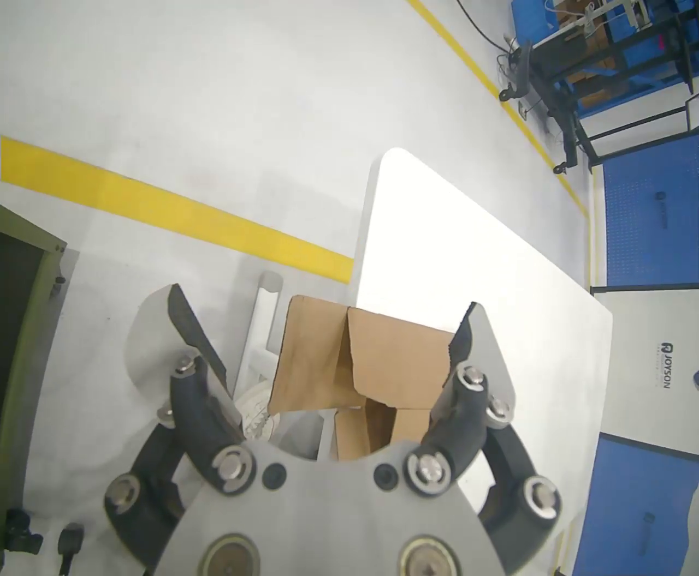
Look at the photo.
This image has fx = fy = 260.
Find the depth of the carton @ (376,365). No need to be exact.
Approx. 8 in.
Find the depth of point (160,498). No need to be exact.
Approx. 3 in.
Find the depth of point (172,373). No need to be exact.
Approx. 3 in.
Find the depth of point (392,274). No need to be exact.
Approx. 9 in.
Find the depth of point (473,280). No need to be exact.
Approx. 12 in.
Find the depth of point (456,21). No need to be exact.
Approx. 57 in.
